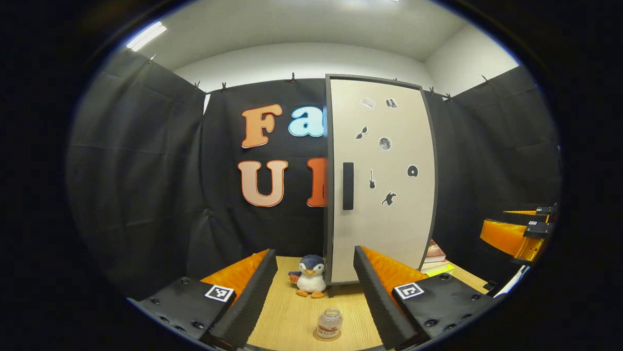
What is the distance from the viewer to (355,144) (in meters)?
0.470

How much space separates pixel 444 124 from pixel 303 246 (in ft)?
4.915

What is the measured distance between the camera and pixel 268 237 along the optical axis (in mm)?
974

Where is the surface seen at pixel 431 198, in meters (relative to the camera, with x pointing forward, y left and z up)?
(0.445, -0.403, -0.088)

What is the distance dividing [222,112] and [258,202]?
806mm

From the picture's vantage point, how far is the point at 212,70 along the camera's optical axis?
3.568ft

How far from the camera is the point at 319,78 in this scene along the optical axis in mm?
1108

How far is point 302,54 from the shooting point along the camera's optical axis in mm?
1144

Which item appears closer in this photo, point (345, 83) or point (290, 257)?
point (345, 83)

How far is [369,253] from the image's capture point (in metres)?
0.130

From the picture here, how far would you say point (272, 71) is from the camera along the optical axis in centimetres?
110.3

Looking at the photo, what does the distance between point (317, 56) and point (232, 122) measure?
3.385 feet

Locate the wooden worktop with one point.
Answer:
(293,319)

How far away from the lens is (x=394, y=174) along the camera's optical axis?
458 mm

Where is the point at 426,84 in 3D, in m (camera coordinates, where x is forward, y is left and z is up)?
(1.258, -1.293, 1.169)

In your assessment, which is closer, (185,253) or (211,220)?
(185,253)

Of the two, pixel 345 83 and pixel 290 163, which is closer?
pixel 345 83

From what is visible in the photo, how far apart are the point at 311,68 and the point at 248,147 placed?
91.5 centimetres
